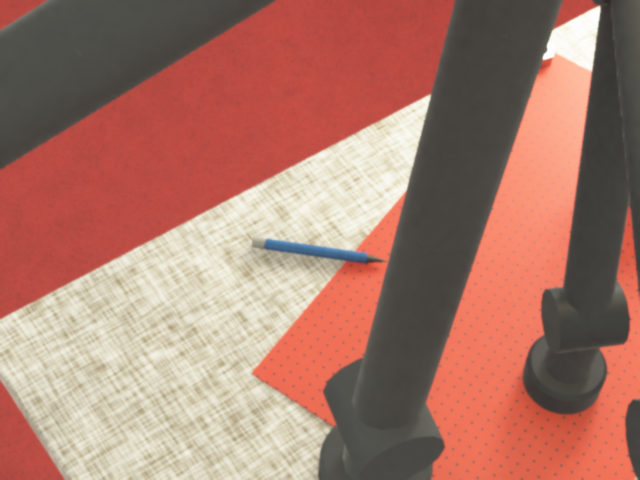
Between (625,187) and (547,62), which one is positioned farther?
(547,62)

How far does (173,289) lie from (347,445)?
0.309 meters

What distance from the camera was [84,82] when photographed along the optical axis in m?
0.715

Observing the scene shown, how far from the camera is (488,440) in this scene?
53.56 inches

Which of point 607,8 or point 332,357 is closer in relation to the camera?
point 607,8

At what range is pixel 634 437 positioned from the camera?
94.3 centimetres

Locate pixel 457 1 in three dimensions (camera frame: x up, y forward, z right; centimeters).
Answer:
(13.9, 83.7, 8.0)

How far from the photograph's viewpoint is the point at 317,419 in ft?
4.488

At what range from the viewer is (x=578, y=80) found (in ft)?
5.332

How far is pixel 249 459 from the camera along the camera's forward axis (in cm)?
134.1

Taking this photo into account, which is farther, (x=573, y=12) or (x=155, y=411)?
(x=573, y=12)

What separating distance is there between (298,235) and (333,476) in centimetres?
29.5

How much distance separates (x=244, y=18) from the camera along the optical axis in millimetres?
723

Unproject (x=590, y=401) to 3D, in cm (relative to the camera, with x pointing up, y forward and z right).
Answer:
(-15.4, 136.7, 25.8)

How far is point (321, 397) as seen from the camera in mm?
1380

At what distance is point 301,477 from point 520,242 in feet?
1.157

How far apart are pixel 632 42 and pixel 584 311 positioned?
317mm
